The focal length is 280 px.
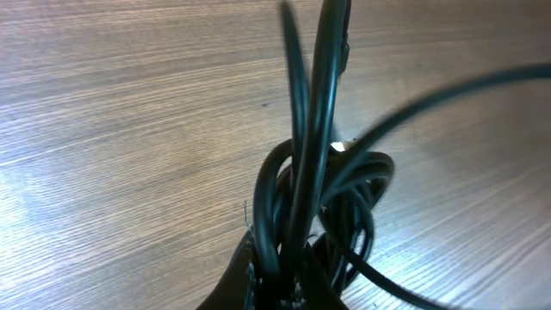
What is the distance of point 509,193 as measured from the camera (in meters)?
0.482

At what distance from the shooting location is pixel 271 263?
0.080 m

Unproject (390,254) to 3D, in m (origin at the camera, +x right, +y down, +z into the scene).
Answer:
(0.152, 0.132, 0.371)

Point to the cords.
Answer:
(318, 198)

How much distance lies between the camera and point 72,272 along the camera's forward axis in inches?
9.24

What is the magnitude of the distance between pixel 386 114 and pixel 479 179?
0.218m

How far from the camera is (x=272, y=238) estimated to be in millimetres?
83

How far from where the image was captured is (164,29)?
27.4 centimetres

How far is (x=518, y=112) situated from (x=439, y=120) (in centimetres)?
21.5

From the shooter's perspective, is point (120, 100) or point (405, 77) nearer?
point (120, 100)

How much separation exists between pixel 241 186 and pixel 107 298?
6.11 inches

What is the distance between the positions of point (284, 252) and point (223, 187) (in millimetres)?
214

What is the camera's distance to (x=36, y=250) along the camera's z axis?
0.742 feet

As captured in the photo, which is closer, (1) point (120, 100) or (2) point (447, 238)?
(1) point (120, 100)

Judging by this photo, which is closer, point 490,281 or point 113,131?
point 113,131

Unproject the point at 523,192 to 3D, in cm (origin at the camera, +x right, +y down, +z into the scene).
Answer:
(44.6, 6.6, 49.8)

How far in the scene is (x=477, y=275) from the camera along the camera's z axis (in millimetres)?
439

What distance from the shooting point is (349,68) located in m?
0.360
